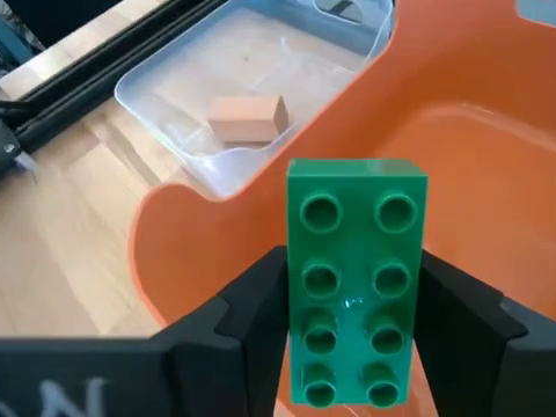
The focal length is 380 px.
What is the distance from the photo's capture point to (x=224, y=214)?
8.01 inches

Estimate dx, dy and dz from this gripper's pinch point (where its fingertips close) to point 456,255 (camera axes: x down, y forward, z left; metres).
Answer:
(0.012, 0.120, -0.094)

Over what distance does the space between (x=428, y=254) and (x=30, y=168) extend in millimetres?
421

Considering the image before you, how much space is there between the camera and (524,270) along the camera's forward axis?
21.2cm

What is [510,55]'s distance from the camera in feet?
0.802

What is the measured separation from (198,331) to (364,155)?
232 mm

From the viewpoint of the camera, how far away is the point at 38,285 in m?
0.313

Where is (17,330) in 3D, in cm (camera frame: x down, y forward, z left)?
(9.1, 29.4, 19.3)

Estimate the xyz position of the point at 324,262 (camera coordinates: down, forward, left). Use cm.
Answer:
(1.2, 8.5, -1.1)

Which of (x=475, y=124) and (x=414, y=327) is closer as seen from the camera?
(x=414, y=327)

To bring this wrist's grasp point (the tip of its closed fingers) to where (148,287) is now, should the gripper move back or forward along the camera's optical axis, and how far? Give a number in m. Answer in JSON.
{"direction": "forward", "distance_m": 0.034}

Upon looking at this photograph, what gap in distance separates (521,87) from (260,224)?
0.211 meters

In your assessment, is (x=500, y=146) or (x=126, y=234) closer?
(x=500, y=146)

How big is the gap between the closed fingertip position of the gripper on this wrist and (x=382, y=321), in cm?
2.3

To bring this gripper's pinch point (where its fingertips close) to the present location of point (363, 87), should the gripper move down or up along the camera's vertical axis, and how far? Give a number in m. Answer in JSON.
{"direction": "up", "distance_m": 0.099}

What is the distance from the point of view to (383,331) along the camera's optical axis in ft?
0.296

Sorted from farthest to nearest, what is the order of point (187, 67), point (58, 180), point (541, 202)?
point (187, 67) → point (58, 180) → point (541, 202)

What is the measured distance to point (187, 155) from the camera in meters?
0.347

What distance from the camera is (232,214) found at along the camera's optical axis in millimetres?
208

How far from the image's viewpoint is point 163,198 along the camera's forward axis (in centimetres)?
17.3

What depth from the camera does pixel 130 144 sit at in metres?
0.383

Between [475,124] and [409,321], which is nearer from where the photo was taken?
[409,321]

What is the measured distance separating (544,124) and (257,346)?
0.279 metres

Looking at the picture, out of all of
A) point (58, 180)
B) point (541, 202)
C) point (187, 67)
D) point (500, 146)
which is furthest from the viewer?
point (187, 67)

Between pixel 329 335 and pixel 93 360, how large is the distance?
67 millimetres

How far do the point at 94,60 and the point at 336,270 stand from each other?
18.52 inches

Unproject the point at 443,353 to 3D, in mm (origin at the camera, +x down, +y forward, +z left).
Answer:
(32, 79, -36)
